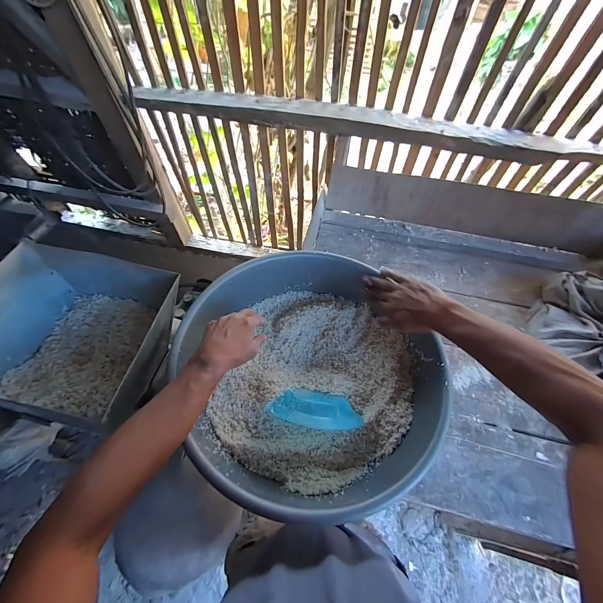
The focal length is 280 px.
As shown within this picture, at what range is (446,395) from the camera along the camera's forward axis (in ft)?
1.400

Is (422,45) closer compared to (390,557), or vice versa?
(390,557)

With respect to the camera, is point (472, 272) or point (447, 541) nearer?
point (472, 272)

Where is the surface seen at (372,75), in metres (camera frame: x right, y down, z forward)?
(0.183, -0.583, 0.718)

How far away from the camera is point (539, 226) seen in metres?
0.814

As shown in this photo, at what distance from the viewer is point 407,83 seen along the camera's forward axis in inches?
28.39

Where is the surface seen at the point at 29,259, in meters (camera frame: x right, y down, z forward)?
(-0.445, -0.070, 0.457)

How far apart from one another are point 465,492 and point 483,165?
886mm

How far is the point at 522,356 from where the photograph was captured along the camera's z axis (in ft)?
1.039

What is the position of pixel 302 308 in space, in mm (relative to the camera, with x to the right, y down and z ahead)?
(1, 14, 609)

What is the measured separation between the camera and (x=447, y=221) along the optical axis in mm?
900

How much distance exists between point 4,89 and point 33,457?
1.273 metres

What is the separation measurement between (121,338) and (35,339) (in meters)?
0.149

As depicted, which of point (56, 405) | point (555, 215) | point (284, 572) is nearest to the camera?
point (284, 572)

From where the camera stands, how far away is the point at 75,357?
17.57 inches

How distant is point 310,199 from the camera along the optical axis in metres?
1.074

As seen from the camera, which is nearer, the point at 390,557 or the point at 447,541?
the point at 390,557

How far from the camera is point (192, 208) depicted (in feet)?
4.034

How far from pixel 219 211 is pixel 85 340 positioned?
2.941 ft

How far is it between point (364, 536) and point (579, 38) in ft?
3.555

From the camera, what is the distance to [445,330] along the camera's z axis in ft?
1.375

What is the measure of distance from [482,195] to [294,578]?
972 mm

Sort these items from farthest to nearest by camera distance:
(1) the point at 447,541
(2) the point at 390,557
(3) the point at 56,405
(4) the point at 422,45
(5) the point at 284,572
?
1. (1) the point at 447,541
2. (4) the point at 422,45
3. (2) the point at 390,557
4. (3) the point at 56,405
5. (5) the point at 284,572
